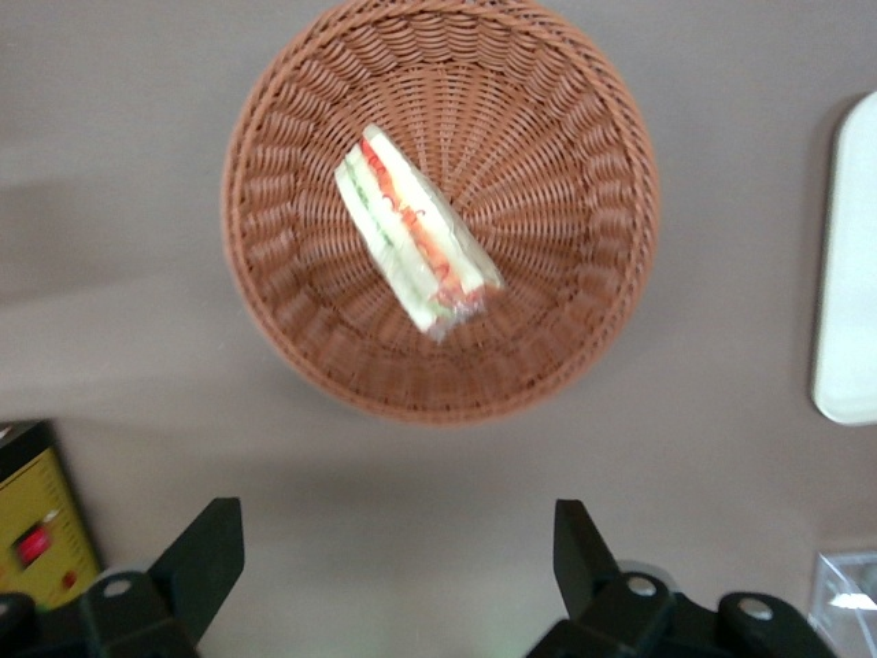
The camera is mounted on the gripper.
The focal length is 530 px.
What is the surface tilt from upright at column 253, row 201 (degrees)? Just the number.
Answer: 29
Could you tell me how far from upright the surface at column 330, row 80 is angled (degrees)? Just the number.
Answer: 27
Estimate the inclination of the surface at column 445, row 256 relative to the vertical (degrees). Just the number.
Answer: 50
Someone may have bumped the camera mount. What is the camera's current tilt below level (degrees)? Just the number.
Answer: 72
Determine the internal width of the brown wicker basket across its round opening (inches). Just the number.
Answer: 10.8
